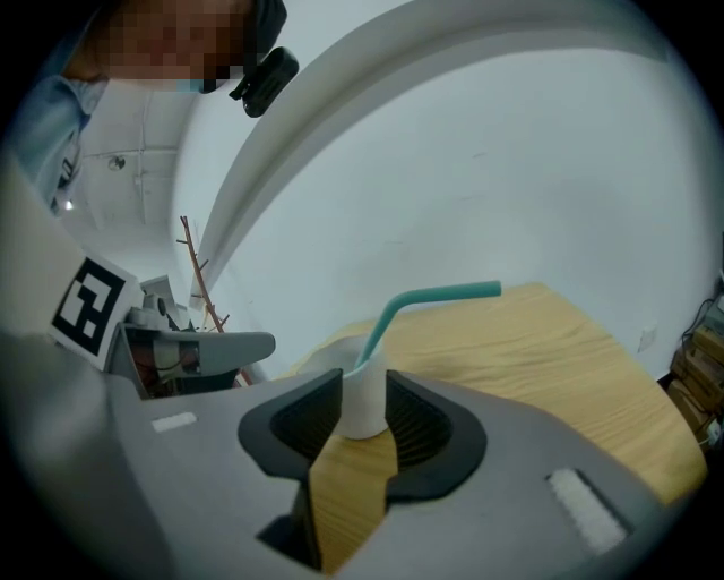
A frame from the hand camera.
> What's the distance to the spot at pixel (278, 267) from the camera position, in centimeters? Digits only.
70.4
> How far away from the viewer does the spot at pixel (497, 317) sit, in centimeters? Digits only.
25.7
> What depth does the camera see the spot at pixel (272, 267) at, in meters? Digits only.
0.732
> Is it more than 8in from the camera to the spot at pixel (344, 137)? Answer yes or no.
yes
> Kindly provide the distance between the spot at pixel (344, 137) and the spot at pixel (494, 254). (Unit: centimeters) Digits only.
51.7
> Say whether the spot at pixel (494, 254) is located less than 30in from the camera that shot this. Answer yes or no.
yes
